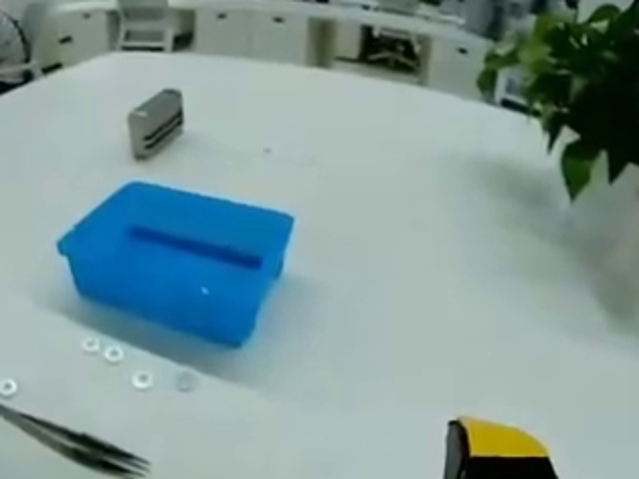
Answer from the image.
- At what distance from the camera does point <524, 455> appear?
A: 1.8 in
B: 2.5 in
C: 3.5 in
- C: 3.5 in
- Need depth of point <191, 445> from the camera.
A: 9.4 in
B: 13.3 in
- A: 9.4 in
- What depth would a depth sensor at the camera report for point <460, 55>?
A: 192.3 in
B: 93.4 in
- B: 93.4 in
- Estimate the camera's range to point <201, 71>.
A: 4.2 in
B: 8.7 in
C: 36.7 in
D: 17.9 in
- C: 36.7 in
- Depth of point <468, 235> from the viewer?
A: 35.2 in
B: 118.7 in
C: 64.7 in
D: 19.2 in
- D: 19.2 in
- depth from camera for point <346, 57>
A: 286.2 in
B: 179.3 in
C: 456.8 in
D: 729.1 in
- B: 179.3 in
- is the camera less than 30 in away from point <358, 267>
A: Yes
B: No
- A: Yes
